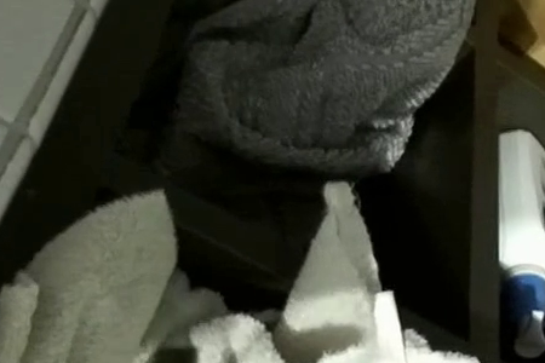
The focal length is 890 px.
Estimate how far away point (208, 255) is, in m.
0.342
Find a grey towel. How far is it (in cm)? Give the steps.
Position in the image: (320, 58)
Endpoints: (224, 6), (451, 62)
Size in pixels = √((451 − 224)² + (62 − 6)²) = 234 px
Actual size ≈ 12.3 cm
Depth = focal length × actual size ÷ size in pixels = 890 × 12.3 ÷ 234 = 46.8 cm
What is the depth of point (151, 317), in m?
0.319
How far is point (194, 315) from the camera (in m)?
0.333
